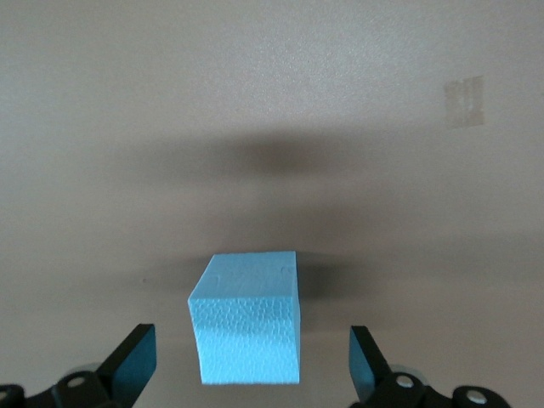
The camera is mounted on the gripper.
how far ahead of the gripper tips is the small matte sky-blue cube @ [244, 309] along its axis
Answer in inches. Looking down the gripper's axis, the fingertips are behind the small matte sky-blue cube @ [244, 309] by 0.7 in.
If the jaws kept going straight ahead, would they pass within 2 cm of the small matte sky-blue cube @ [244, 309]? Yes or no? yes
